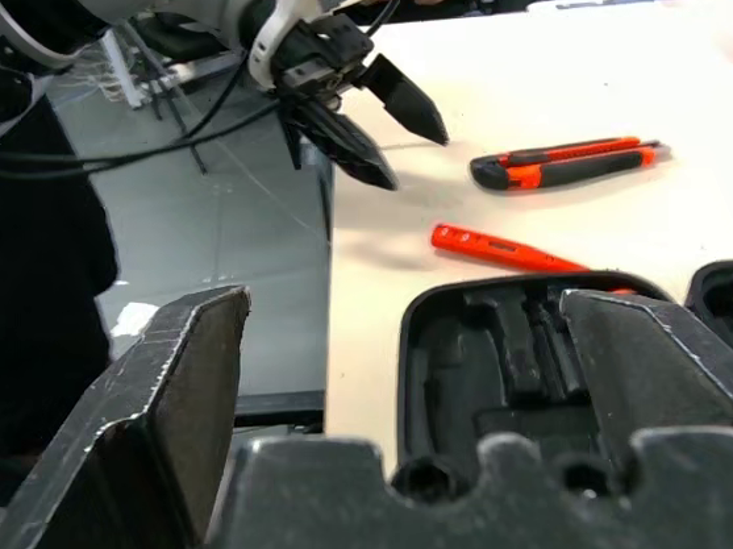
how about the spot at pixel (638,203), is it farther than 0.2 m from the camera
Yes
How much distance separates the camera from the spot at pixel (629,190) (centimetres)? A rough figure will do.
About 36 cm
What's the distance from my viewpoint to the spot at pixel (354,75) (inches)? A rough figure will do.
About 14 in
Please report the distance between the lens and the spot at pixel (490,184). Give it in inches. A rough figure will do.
About 15 in
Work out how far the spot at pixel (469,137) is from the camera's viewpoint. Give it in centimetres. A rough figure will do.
About 43 cm
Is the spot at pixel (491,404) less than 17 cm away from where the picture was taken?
No
